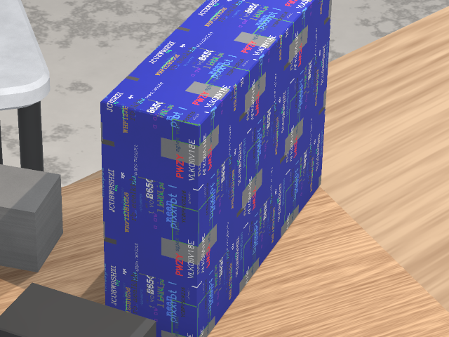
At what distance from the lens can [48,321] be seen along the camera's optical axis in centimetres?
90.3

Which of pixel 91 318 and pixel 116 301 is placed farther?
pixel 116 301

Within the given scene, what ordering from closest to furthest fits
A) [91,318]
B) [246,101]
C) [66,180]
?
[91,318] → [246,101] → [66,180]

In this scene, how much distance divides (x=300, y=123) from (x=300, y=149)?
22 mm

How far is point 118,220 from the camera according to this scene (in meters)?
0.962

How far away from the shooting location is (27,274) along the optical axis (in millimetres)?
1052

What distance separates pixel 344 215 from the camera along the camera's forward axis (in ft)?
3.657

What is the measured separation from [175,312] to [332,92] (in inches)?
13.27

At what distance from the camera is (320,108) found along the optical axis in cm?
110.4

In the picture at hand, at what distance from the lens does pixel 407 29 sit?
4.438 ft

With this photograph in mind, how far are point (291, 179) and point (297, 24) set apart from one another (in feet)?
0.379

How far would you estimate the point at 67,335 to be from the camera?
2.931 feet

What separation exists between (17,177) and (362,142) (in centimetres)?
27.4

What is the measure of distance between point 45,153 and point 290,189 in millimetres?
1623

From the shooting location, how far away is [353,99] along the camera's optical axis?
49.34 inches

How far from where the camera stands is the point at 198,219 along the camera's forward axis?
93.6cm

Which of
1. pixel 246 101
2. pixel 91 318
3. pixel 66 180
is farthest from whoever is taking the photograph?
pixel 66 180

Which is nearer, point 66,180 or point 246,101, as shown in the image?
point 246,101

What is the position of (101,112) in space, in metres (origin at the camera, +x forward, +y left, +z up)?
(0.927, 0.070, 0.032)

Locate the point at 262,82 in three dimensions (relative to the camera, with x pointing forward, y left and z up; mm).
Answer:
(982, -22, 51)

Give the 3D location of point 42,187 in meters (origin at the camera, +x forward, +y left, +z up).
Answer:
(1.053, 0.117, -0.012)

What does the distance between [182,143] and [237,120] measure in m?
0.056

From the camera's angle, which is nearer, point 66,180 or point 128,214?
point 128,214
